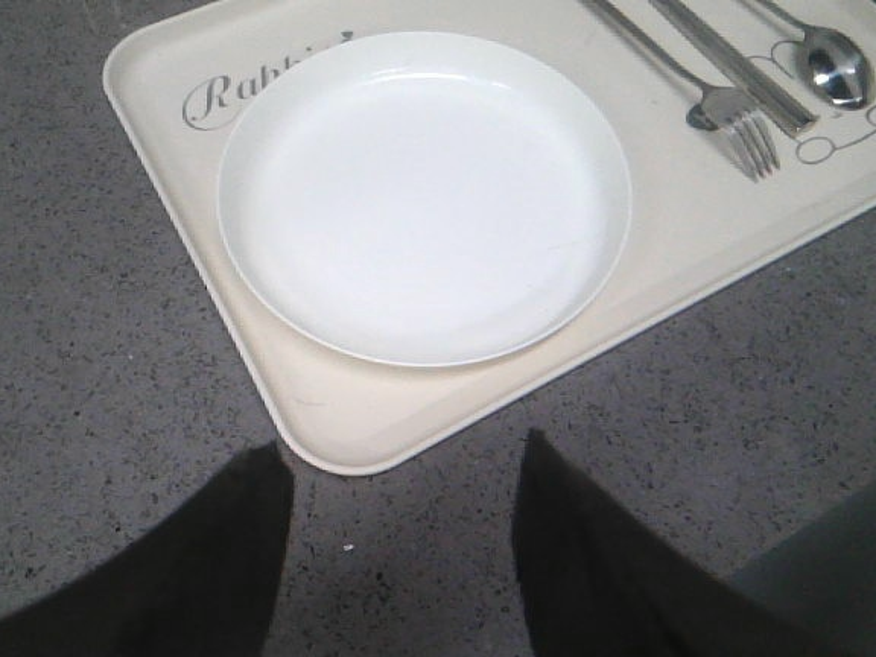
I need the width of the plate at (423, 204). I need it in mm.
roughly 184 mm
